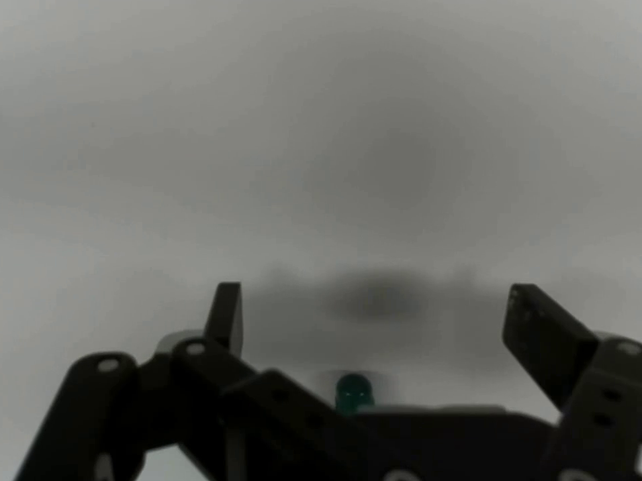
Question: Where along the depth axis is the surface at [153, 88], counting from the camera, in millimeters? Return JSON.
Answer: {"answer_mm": 183}

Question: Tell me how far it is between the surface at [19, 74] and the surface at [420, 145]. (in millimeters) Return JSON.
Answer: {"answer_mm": 155}

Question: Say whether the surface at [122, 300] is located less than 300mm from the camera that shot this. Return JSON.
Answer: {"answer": true}

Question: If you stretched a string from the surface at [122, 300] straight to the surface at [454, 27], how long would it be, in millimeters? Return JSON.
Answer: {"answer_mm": 169}

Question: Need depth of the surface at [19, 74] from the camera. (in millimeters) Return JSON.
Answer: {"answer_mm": 181}

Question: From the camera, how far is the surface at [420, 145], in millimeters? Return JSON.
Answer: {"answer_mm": 190}

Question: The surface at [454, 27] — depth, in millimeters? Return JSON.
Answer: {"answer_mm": 178}

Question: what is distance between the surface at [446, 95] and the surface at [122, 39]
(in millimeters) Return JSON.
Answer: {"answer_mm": 121}

